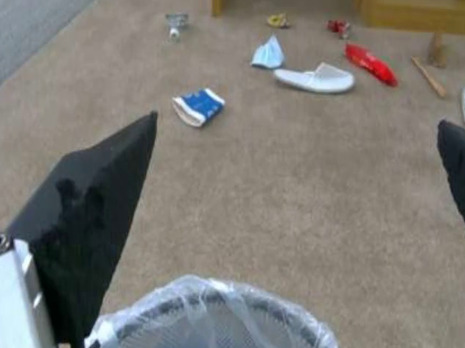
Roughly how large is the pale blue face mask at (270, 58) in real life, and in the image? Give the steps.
Real size ~ 9.4 cm
Edges: (259, 46), (278, 67)
Apparent size = sqrt((278 - 259)**2 + (67 - 46)**2) = 28 px
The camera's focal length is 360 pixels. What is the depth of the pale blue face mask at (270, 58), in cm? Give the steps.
Depth = focal length * real size / apparent size = 360 * 9.4 / 28 = 120.9 cm
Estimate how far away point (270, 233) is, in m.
0.719
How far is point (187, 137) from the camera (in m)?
0.927
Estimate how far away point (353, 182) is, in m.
0.842
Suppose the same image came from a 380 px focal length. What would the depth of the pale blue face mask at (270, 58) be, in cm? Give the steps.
Depth = focal length * real size / apparent size = 380 * 9.4 / 28 = 127.6 cm
